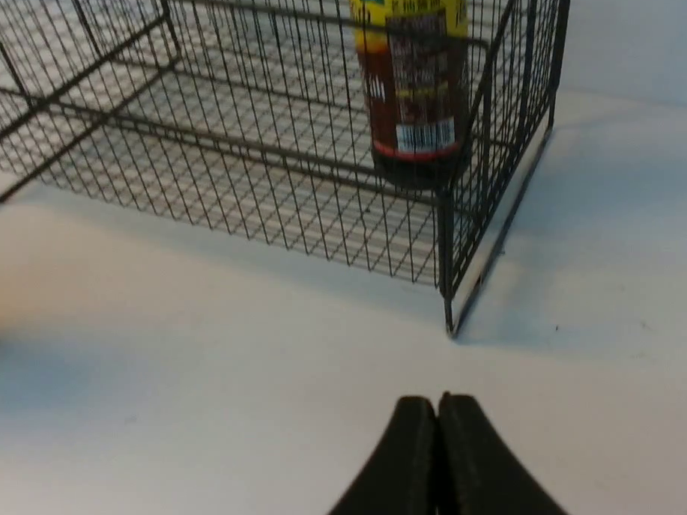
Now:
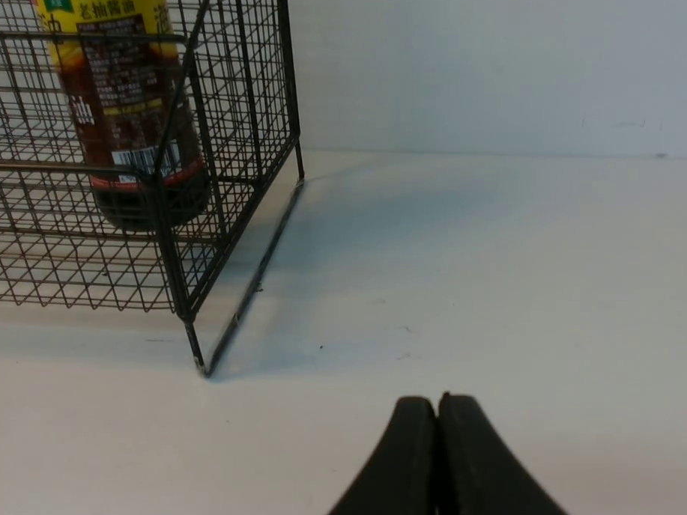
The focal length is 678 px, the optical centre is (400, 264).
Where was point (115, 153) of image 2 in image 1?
[399, 127]
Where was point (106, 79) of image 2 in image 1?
[403, 64]
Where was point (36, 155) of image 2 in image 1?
[309, 74]
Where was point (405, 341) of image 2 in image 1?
[637, 337]
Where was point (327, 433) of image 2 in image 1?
[556, 418]
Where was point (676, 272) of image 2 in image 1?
out of view
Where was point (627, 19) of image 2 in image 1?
out of view
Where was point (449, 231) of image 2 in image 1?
out of view
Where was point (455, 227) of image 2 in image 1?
out of view
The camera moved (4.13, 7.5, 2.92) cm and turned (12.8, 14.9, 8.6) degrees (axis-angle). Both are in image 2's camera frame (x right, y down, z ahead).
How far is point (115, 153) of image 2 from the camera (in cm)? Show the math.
Match in image 1: (399, 127)
Lens distortion: small
Without the rotation = (399, 127) rotated by (-12.8, -14.9, -8.6) degrees = (211, 294)
Disparity in y = 294 - 153 = 141 px
Pixels from centre = 294 - 264 = 30 px
Depth = (focal length · move down - pixels from centre · move ahead) / disparity = (678 · 7.5 - 30 · 2.92) / 141 = (5085 - 87.6) / 141 = 4997.4 / 141 = 35.4 cm
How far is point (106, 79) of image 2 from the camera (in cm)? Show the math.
Match in image 1: (403, 64)
Lens distortion: small
Without the rotation = (403, 64) rotated by (-12.8, -14.9, -8.6) degrees = (207, 232)
Disparity in y = 232 - 79 = 153 px
Pixels from centre = 232 - 264 = -32 px
Depth = (focal length · move down - pixels from centre · move ahead) / disparity = (678 · 7.5 - (-32) · 2.92) / 153 = (5085 - (-93.44)) / 153 = 5178.44 / 153 = 33.8 cm
